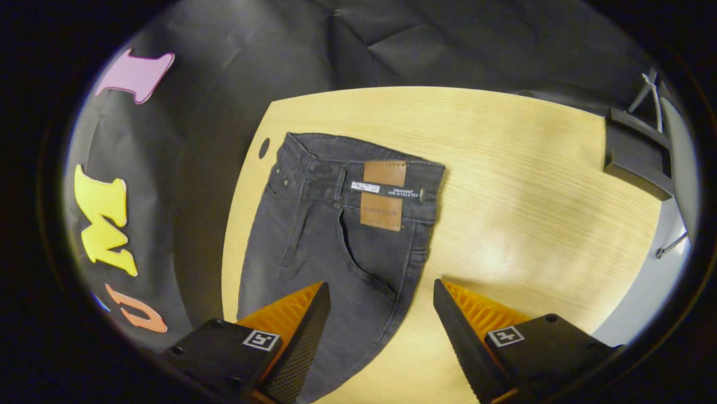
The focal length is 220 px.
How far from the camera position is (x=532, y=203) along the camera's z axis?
11.5cm

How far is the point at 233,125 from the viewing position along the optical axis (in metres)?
0.485

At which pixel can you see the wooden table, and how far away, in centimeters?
[523,173], 12.1 centimeters

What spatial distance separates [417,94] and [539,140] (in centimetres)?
13.8

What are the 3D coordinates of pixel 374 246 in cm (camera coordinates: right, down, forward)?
(1.4, 4.6, 19.0)

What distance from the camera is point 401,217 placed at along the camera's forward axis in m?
0.171

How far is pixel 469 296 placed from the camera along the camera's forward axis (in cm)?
10.5

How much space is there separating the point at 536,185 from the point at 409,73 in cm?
76.9

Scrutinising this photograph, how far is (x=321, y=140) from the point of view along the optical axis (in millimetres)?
266

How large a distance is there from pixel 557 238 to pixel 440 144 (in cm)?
13.3

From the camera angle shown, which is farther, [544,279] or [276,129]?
[276,129]

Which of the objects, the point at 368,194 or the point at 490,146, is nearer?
the point at 490,146

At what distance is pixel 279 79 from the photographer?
486mm

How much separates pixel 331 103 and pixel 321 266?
0.881ft

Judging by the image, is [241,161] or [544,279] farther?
[241,161]

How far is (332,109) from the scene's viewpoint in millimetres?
296

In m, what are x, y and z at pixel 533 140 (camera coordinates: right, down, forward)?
(0.133, -0.054, 0.117)

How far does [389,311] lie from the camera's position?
0.169 m
